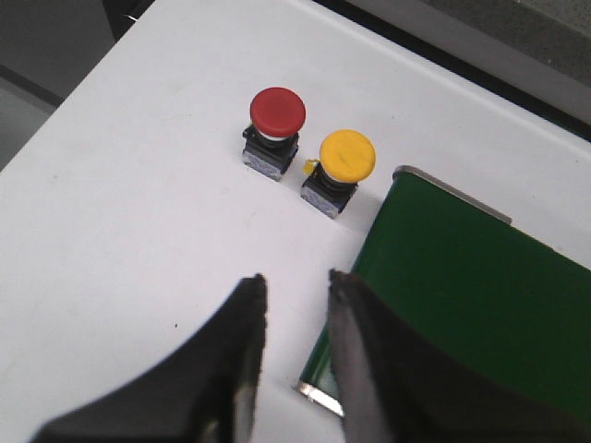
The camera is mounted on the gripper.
Query: Say which is nearer to the lens: the spot at pixel (220, 104) or the spot at pixel (230, 420).
Result: spot at pixel (230, 420)
Query: Ranking the spot at pixel (449, 58) and the spot at pixel (401, 249) by distance from the camera, which comes out farther?
Result: spot at pixel (449, 58)
Query: What is the distance between the camera and the spot at pixel (282, 261)? (in m) A rough figure will do. Number only.
Result: 0.35
Query: what depth is the spot at pixel (530, 250) at
(in m) A rough figure will do. Number only.
Result: 0.30
Query: the spot at pixel (63, 385) further than 0.1 m from cam
Result: yes
